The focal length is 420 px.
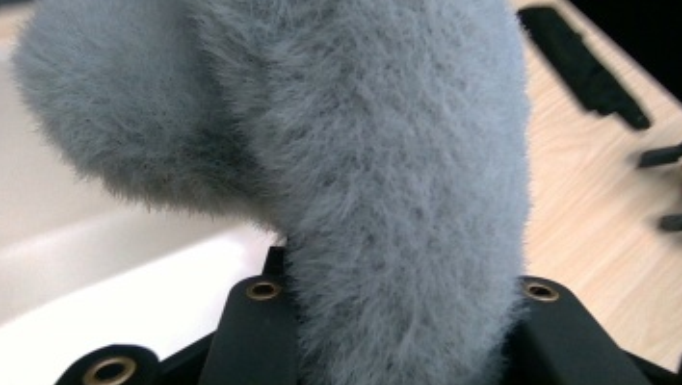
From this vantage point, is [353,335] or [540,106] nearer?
[353,335]

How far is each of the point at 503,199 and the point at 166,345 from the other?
258mm

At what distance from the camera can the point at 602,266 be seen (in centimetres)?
39.3

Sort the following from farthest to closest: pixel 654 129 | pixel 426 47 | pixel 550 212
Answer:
pixel 654 129 > pixel 550 212 > pixel 426 47

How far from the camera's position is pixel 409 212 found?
0.063 metres

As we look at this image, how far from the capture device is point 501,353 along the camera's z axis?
0.223 ft

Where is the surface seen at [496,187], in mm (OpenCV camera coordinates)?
(25, -1, 66)

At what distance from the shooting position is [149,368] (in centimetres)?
6.0

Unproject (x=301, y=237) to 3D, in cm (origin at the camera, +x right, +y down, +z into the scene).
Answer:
(-0.6, 0.7, 6.8)

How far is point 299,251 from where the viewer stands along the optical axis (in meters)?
0.070

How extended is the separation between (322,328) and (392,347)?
1.1 centimetres

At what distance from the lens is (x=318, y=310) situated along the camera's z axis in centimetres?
6.8

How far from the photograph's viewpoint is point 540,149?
1.495 feet

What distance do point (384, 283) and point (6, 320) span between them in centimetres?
28.5

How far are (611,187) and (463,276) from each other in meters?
0.478

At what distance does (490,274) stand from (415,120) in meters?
0.027

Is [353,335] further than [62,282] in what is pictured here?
No

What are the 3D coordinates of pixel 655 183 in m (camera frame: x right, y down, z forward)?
(0.361, -0.010, 0.478)

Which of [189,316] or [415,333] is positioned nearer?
[415,333]

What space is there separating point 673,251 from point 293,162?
50.9cm

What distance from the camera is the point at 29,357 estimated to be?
242mm

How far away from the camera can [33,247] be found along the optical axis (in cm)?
27.1

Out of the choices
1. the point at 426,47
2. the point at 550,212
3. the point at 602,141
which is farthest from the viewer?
the point at 602,141
